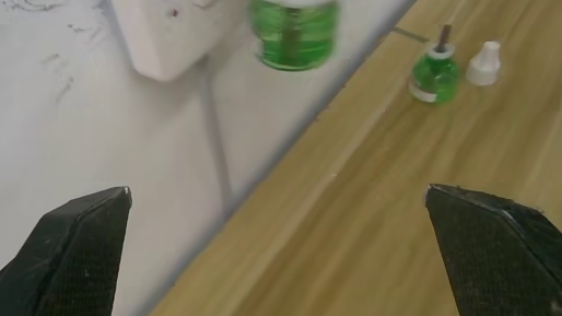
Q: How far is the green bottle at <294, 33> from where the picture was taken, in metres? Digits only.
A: 0.202
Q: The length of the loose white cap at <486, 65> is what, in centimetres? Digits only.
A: 4.2
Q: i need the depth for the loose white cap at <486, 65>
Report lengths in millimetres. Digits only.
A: 409
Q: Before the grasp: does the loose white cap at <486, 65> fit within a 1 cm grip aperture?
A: No
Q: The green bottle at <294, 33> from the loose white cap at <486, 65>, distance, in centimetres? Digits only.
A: 29.4
